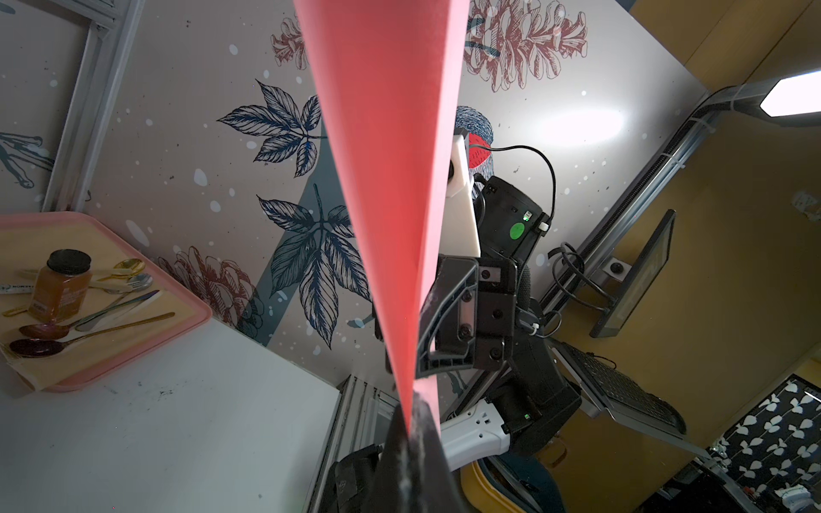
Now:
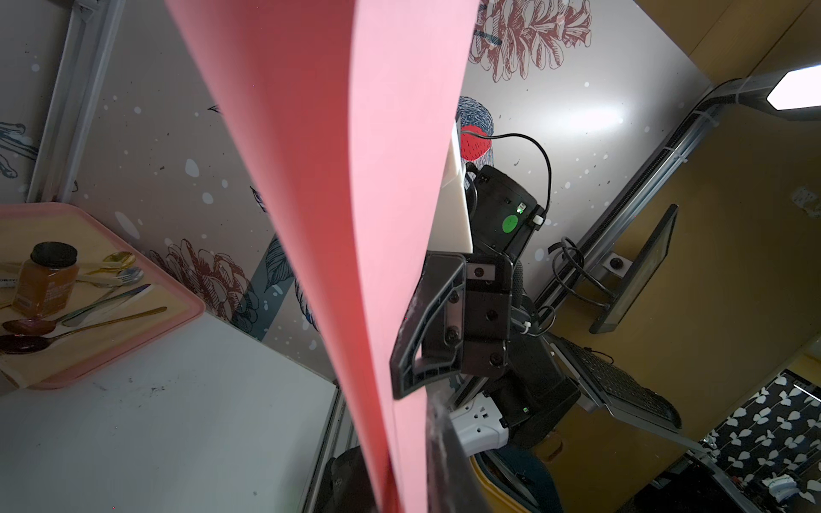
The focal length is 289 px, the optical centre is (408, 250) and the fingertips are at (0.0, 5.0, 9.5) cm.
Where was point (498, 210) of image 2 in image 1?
[506, 218]
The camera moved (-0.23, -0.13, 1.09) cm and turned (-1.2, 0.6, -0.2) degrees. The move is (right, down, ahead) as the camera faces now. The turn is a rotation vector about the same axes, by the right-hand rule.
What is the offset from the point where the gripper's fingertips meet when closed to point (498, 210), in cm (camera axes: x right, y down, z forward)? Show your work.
Same point in image 1: (506, 218)
Lens distortion: small
Without the rotation = (506, 218) rotated by (1.2, -0.6, 0.2) degrees = (503, 212)
Parallax in x = 503 - 498 = 5 px, too small to triangulate
Estimated depth: about 24.2 cm
Right of the camera: about 7.6 cm
Down from the camera: about -3.2 cm
Offset = (right, down, depth) - fingertips = (7.6, -3.2, 24.2) - (0.0, 5.0, 9.5) = (7.6, -8.2, 14.7) cm
Between the fingers? no
